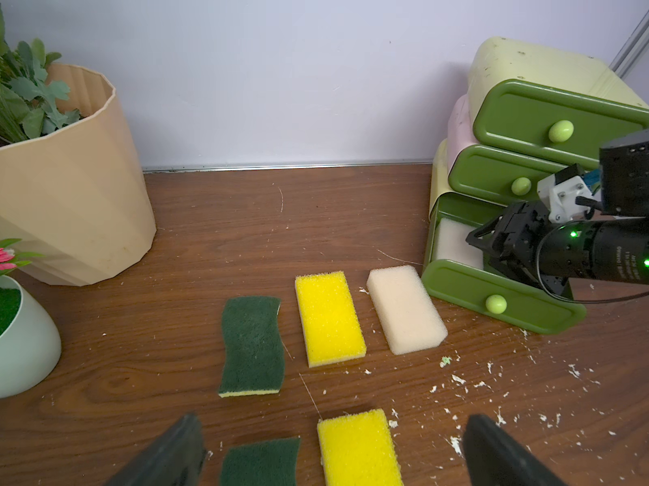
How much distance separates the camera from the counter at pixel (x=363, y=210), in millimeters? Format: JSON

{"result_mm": 514}

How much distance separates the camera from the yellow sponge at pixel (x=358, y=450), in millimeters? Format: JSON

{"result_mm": 247}

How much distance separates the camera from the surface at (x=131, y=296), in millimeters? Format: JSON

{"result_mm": 355}

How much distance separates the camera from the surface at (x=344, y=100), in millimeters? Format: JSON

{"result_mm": 544}

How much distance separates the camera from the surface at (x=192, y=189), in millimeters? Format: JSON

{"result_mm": 506}

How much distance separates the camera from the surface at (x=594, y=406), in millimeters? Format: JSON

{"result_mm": 312}

